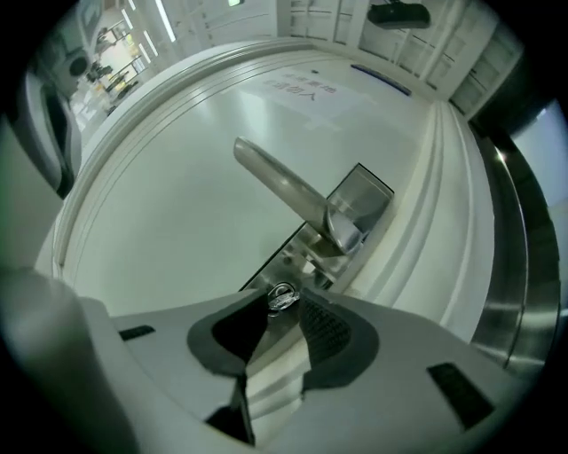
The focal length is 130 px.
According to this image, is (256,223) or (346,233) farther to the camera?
(256,223)

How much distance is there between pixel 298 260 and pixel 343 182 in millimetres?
118

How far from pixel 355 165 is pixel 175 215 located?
276mm

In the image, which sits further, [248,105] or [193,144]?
[248,105]

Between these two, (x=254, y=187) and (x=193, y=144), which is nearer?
(x=254, y=187)

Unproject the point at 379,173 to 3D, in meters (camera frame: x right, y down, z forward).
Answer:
(0.146, -0.081, 0.173)

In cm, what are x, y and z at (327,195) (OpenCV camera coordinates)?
(5.6, -3.9, 16.5)

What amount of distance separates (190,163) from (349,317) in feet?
0.918

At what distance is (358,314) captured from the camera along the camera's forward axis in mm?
62

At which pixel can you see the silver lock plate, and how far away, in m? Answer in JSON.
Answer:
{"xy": [366, 194], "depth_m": 0.158}

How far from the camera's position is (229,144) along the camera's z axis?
0.194 m

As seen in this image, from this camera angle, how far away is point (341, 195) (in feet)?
0.522

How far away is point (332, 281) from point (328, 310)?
61mm

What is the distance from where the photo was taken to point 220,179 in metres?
0.176

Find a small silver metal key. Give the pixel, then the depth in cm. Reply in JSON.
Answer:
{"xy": [281, 299], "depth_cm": 12.4}

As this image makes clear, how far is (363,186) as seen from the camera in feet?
0.531

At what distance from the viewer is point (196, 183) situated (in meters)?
0.176

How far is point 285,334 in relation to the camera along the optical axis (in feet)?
0.374

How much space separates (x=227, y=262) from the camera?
0.146 metres
